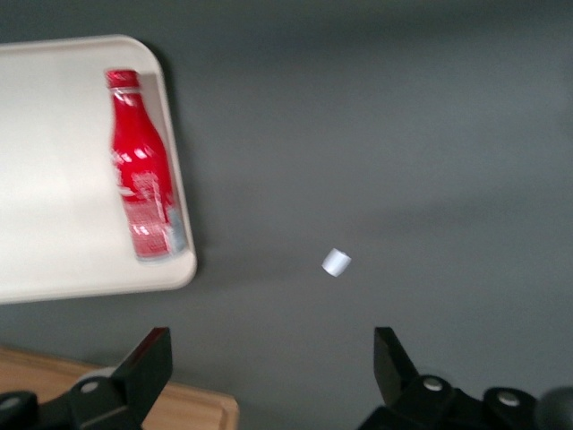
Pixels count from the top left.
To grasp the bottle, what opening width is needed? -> ~0.048 m
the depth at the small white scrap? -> ~0.411 m
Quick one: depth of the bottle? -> ~0.343 m
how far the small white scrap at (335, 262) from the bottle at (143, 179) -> ~0.230 m
